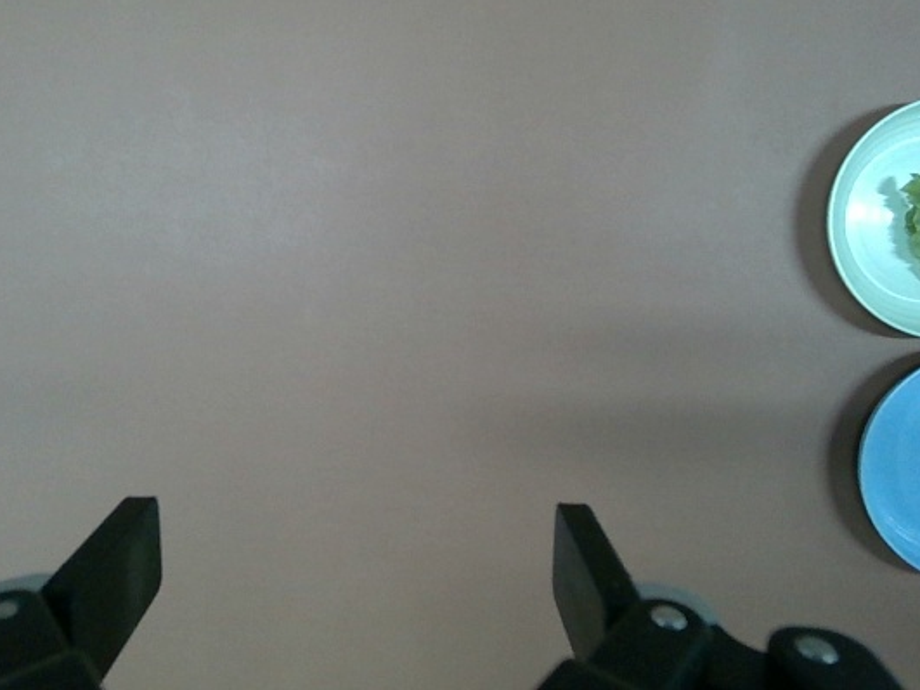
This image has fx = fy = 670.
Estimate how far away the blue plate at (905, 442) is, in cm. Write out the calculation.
True size ≈ 14.9 cm
Edges: (904, 378), (904, 559)
Apparent size = 559 - 378 = 181 px
Distance from the camera = focal length * true size / apparent size = 670 * 14.9 / 181 = 55.2 cm
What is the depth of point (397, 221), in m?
0.571
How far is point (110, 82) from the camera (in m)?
0.578
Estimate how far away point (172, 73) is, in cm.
57.5
